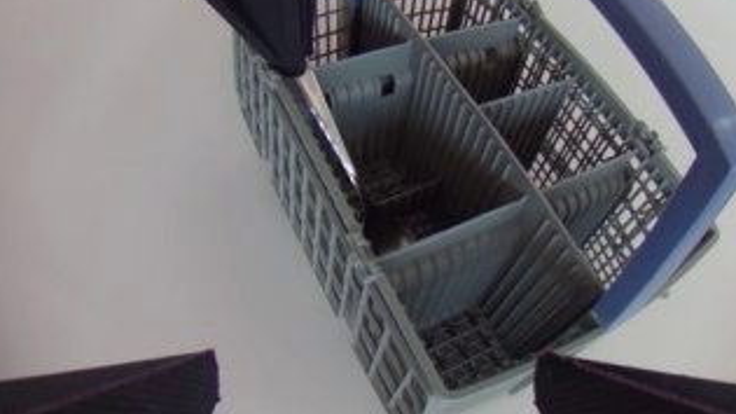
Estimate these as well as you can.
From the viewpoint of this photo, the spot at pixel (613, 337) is 29.6 centimetres away.
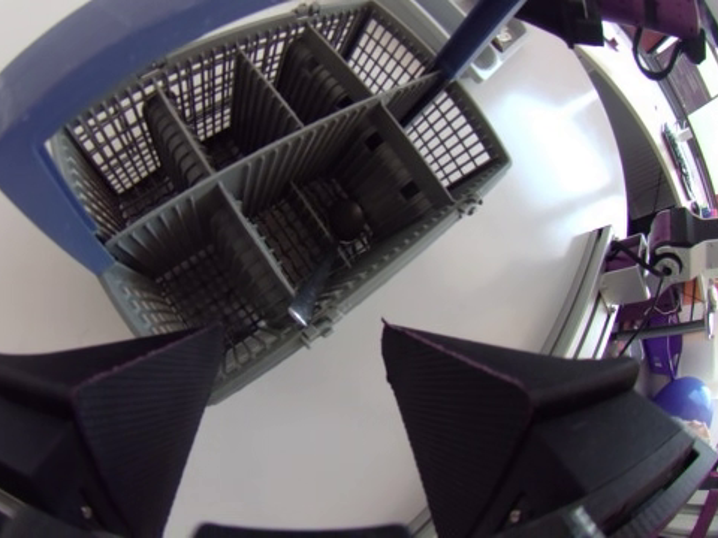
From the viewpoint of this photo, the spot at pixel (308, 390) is 24.3 centimetres away.
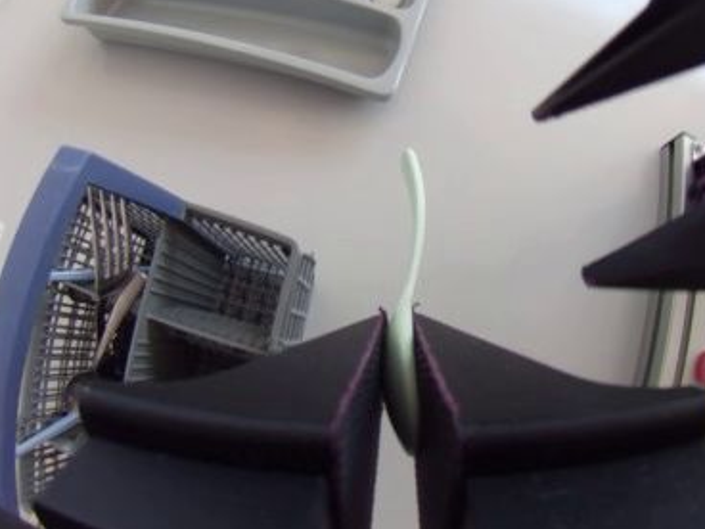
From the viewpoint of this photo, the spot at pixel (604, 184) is 33.8 centimetres away.
